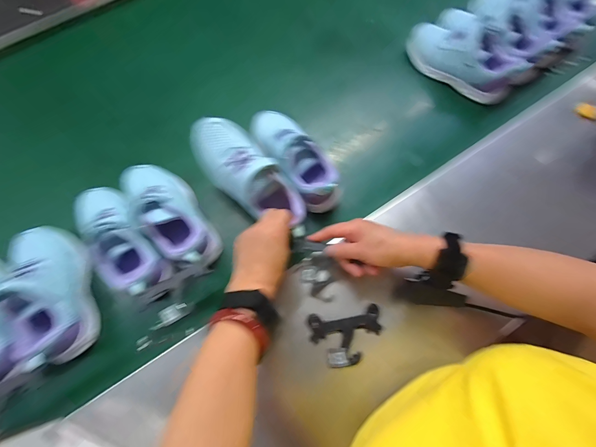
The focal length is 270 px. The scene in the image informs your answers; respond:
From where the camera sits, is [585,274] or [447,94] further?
[447,94]

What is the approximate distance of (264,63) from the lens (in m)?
0.758

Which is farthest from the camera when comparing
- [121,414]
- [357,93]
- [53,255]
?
[357,93]

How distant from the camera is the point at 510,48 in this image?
1.682 feet

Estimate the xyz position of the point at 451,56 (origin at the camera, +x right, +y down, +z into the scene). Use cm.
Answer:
(29.5, -32.1, 51.5)

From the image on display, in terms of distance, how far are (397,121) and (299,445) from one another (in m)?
0.663

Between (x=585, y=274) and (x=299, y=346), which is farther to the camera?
(x=299, y=346)

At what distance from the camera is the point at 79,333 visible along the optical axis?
39.2cm

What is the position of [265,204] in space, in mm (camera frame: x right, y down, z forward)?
(-48, -29, 402)

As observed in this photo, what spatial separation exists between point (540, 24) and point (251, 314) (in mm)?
769

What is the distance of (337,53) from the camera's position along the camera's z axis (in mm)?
648

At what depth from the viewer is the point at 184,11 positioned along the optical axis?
0.753m

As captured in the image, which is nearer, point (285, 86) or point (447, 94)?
point (447, 94)

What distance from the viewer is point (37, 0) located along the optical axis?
2.300ft

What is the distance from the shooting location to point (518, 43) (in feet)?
1.696

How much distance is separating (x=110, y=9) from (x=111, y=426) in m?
0.974

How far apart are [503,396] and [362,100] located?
0.646m

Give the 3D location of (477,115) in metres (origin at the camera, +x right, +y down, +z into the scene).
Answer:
(0.367, -0.221, 0.548)

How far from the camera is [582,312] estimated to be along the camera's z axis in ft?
0.912

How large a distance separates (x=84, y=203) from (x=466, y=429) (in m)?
0.549

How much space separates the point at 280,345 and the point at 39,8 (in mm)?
1053

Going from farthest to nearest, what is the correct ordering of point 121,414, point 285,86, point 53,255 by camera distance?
point 285,86 → point 53,255 → point 121,414

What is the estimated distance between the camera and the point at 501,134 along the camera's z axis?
0.475 m
